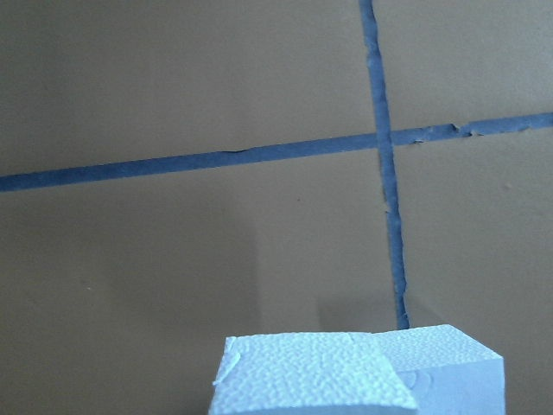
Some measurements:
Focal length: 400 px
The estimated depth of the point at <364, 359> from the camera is fourteen centimetres.
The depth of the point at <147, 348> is twenty-five centimetres.
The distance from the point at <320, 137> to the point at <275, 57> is six centimetres.
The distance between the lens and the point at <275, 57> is twenty-six centimetres.
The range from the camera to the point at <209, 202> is twenty-six centimetres.
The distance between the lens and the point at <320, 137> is twenty-six centimetres.
